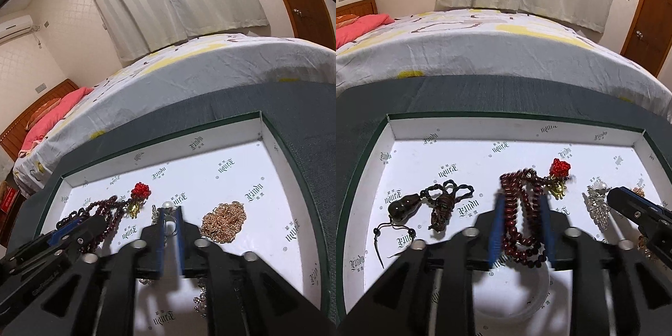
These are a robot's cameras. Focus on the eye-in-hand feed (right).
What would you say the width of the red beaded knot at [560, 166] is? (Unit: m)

~0.018m.

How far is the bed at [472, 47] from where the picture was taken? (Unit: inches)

~12.2in.

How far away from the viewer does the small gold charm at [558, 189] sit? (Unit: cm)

~15.4cm.

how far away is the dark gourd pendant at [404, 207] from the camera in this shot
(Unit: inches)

~4.2in.

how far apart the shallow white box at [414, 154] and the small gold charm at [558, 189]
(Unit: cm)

~14.5cm.

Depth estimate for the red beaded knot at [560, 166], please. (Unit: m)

~0.162m.

